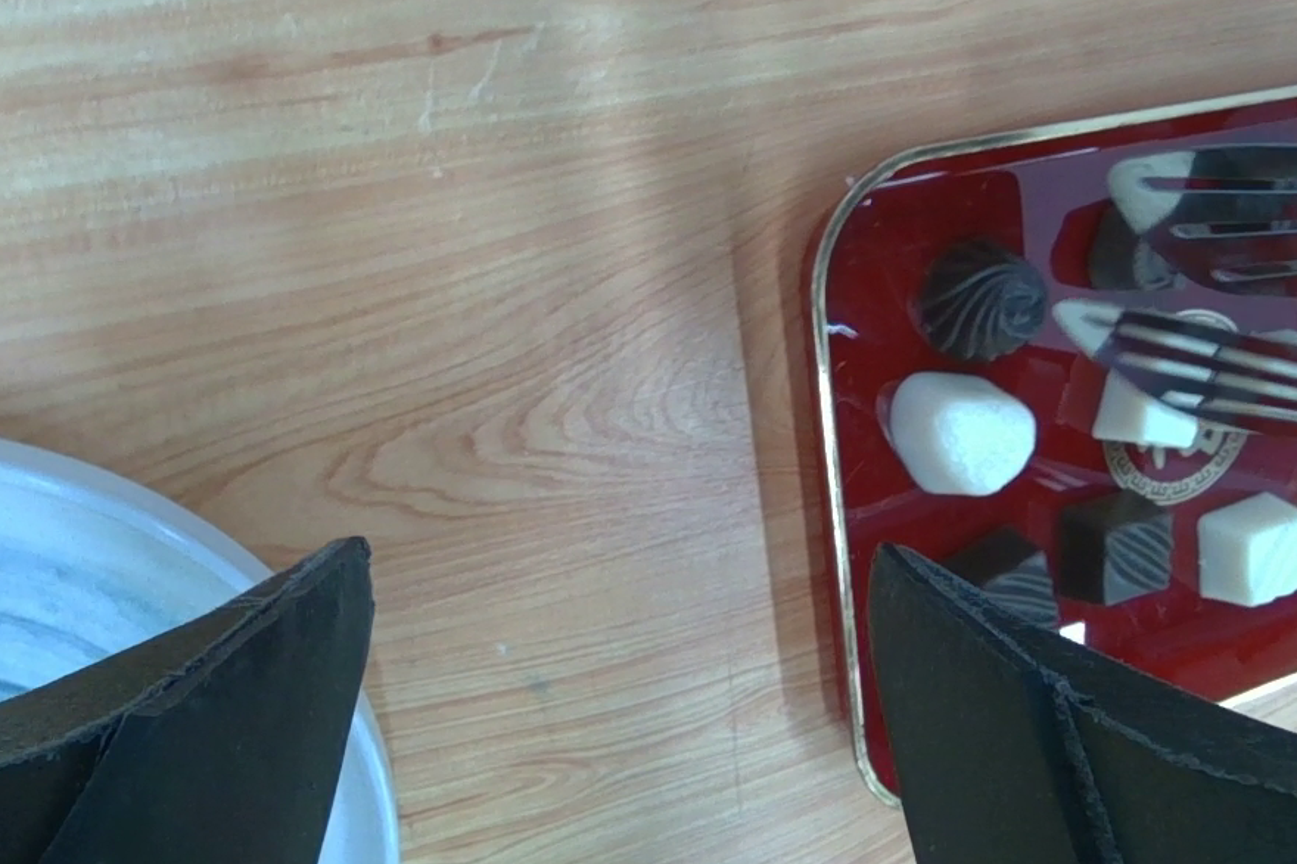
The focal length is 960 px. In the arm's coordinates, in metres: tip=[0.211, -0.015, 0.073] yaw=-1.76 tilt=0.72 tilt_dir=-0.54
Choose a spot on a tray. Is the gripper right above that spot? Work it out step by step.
Tray: pixel (874, 198)
Where the gripper would land: (530, 471)
Gap right in the picture: about 0.082 m
Gap up in the picture: about 0.062 m
Picture right, in the arm's axes = (cos(yaw), sin(yaw)) = (cos(-1.76), sin(-1.76)) = (-0.188, -0.982)
Picture up, in the arm's axes = (-sin(yaw), cos(yaw)) = (0.982, -0.188)
Move = gap right * picture right + gap up * picture up = 0.082 * (-0.188, -0.982) + 0.062 * (0.982, -0.188) = (0.045, -0.092) m
New position = tip + move = (0.211, -0.015) + (0.045, -0.092) = (0.256, -0.107) m
Distance to move = sqrt(0.045^2 + (-0.092)^2) = 0.102 m
Lined up (within 0.02 m)? 0.102 >= 0.02, so no
